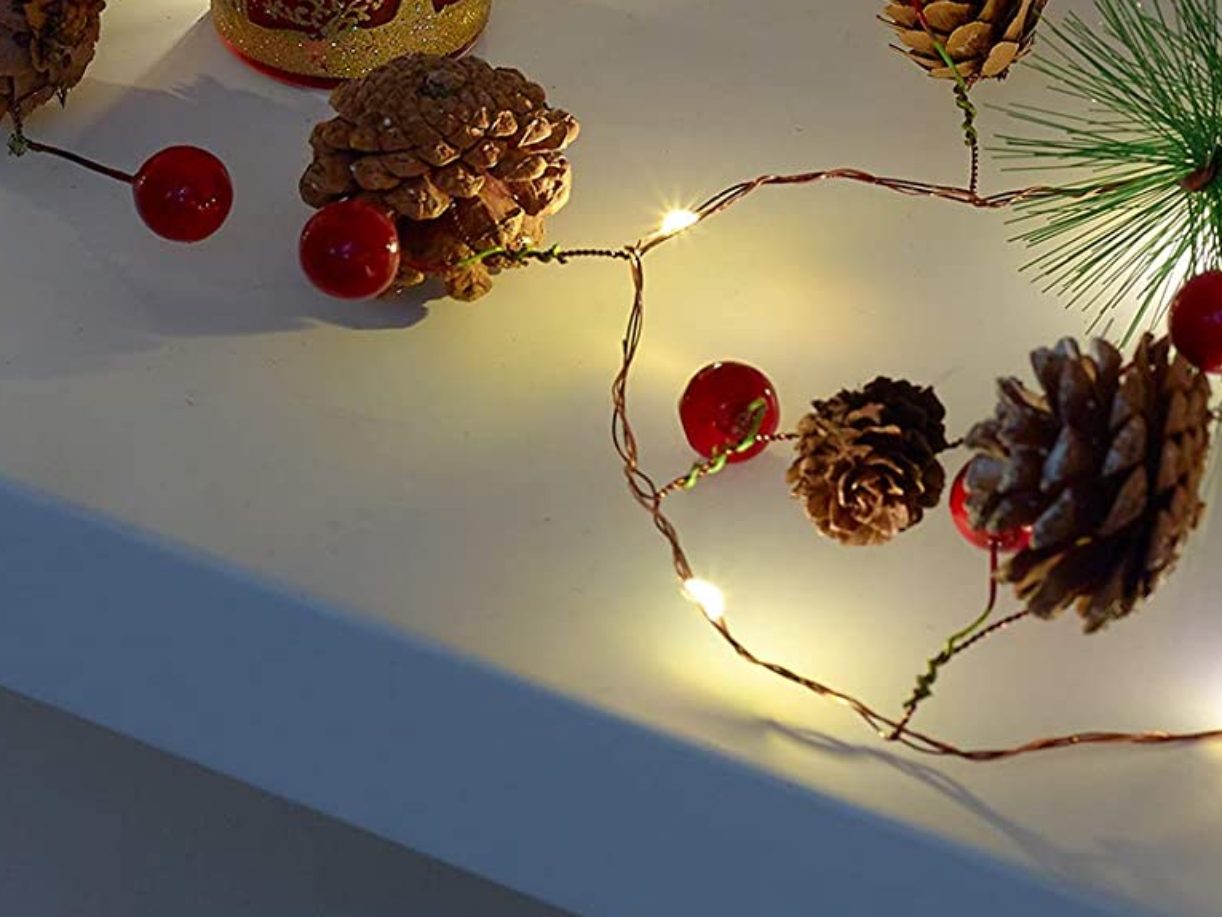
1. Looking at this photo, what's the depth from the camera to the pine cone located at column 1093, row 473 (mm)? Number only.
730
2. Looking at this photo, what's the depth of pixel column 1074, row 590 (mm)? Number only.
730
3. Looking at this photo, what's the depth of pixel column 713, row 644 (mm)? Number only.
766
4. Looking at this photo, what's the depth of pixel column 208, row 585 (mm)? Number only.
779
